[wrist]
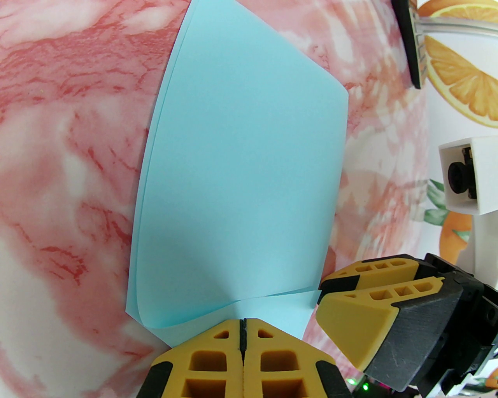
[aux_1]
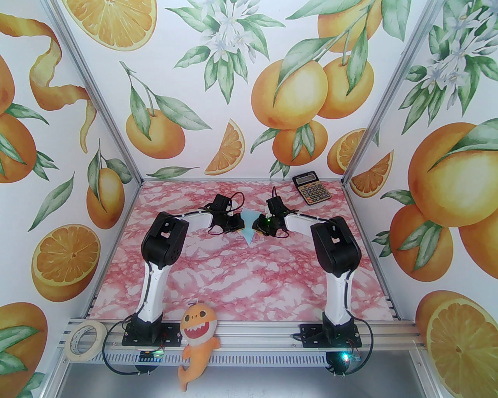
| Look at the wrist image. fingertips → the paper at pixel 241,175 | 5.4 centimeters |
